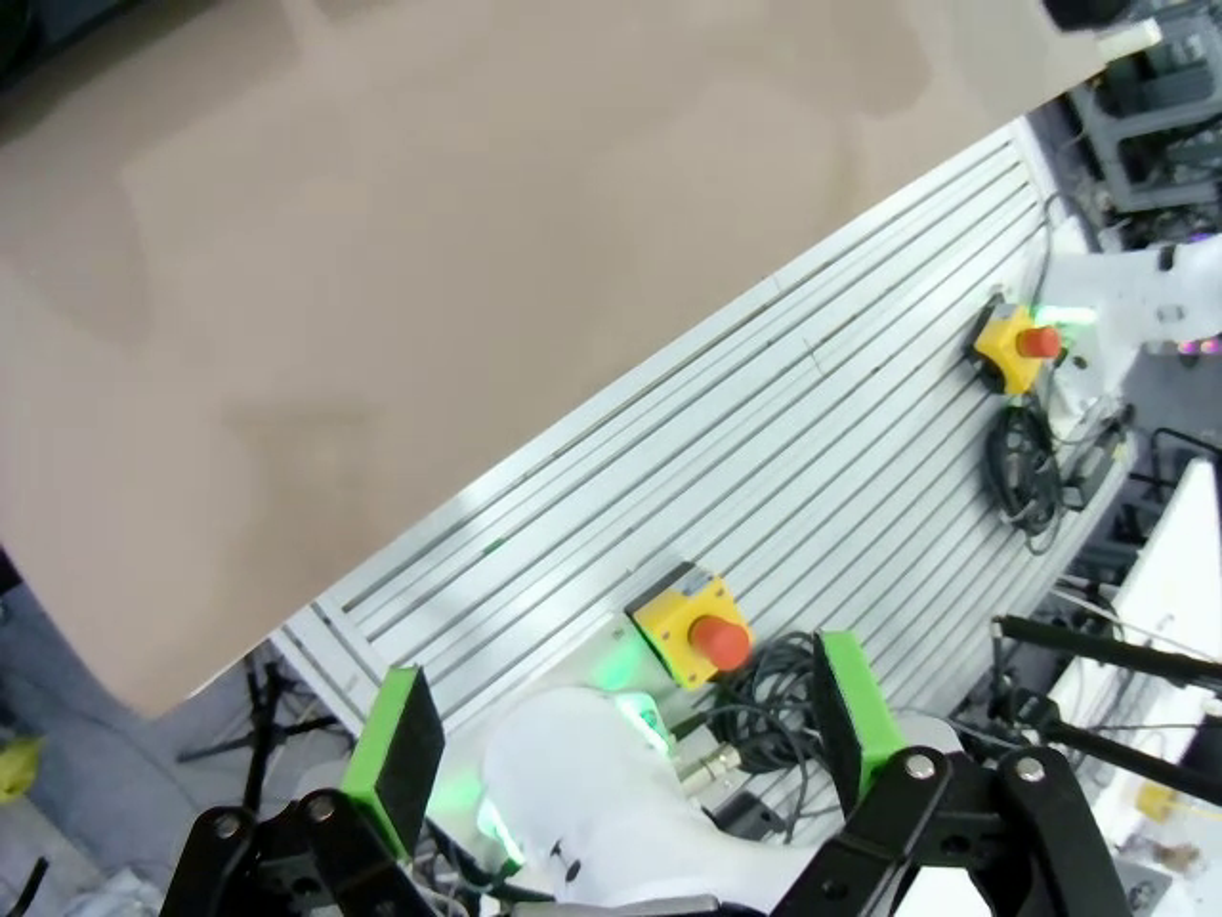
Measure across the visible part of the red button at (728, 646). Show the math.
Actual size ≈ 5.1 cm
Opposite edges: (698, 619), (745, 661)
Apparent size = √((745 - 698)² + (661 - 619)²) = 63 px
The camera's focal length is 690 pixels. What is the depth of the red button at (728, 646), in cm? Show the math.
Distance from the camera = focal length × actual size / apparent size = 690 × 5.1 / 63 = 55.9 cm
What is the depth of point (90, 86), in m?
0.27
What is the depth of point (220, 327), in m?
0.33
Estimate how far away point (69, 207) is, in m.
0.28
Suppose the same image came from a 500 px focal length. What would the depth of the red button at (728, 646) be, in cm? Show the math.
Distance from the camera = focal length × actual size / apparent size = 500 × 5.1 / 63 = 40.5 cm
